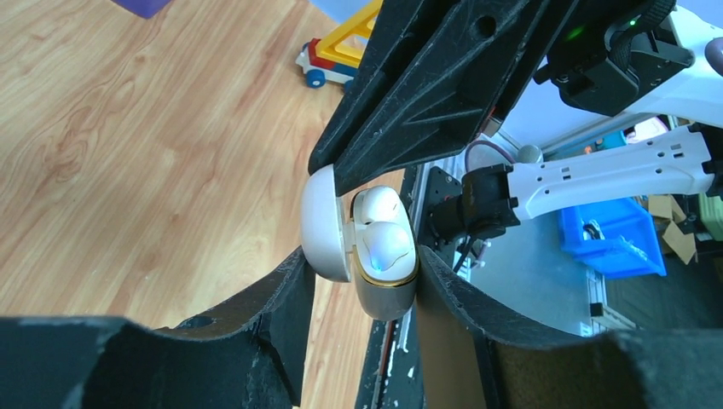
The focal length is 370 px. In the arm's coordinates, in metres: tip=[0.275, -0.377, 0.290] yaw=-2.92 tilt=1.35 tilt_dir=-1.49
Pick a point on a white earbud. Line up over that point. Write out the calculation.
White earbud: at (384, 238)
Going straight down, the gripper lands at: (364, 251)
Offset right in the image ≈ -0.008 m (measured in the arm's xy plane; from this camera angle, the point appears right of the landing spot)
Offset up in the image ≈ -0.003 m
Image right, in the arm's axes = (cos(yaw), sin(yaw)) = (cos(-2.92), sin(-2.92)) = (-0.976, -0.220)
Image up, in the arm's axes = (-sin(yaw), cos(yaw)) = (0.220, -0.976)
Move = offset right * image right + offset up * image up = -0.008 * (-0.976, -0.220) + (-0.003) * (0.220, -0.976) = (0.007, 0.005) m
New position = tip + move = (0.275, -0.377) + (0.007, 0.005) = (0.282, -0.372) m
Distance to move = sqrt(0.007^2 + 0.005^2) = 0.009 m
Lined up before the move (within 0.02 m)? 0.009 < 0.02, so yes
